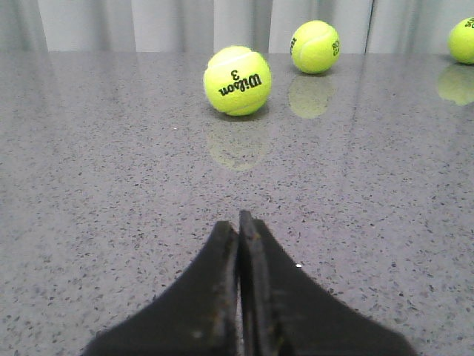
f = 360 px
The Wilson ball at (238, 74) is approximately 7 cm in width.
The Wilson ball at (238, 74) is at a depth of 34 cm.
